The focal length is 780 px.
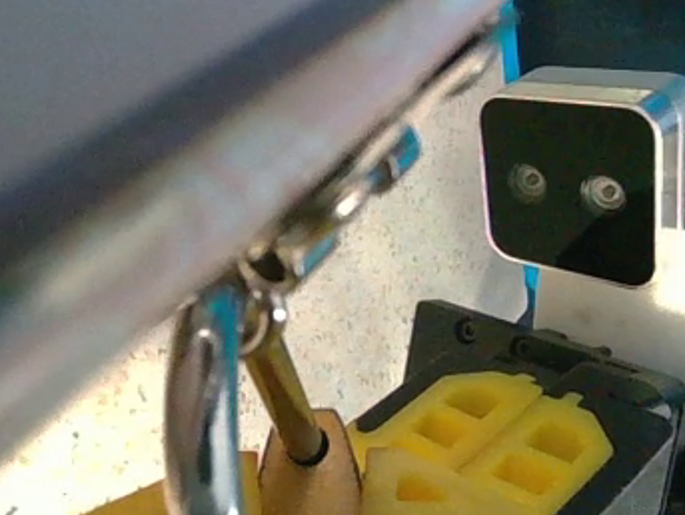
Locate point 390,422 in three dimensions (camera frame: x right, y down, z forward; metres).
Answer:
(0.009, 0.033, 0.160)

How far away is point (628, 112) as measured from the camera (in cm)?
15.4

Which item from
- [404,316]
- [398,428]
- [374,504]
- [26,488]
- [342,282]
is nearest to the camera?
[374,504]

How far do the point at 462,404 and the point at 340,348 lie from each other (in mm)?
190

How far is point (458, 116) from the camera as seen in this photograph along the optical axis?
1.620 ft

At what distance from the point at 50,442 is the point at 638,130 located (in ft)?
0.55

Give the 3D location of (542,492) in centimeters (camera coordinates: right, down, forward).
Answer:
(3.5, 4.1, 14.1)

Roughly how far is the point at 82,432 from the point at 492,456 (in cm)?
12.5

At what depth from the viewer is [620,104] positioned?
0.508ft

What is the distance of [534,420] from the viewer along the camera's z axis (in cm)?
15.8

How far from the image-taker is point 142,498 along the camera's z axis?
7.7cm

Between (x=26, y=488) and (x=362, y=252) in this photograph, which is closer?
(x=26, y=488)

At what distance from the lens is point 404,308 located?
418 mm

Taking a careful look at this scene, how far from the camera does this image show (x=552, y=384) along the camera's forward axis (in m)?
0.17

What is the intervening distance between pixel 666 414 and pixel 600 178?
49 mm

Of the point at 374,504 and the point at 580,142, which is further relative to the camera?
the point at 580,142

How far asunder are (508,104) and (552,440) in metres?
0.07

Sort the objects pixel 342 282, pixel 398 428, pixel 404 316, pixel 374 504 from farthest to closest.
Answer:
1. pixel 404 316
2. pixel 342 282
3. pixel 398 428
4. pixel 374 504

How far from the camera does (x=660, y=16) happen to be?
23.41 inches

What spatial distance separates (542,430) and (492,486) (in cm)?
1.8

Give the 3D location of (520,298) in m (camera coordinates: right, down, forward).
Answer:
(0.136, 0.031, 0.608)

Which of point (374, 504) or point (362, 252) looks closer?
point (374, 504)

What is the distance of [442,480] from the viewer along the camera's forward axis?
8.2 cm
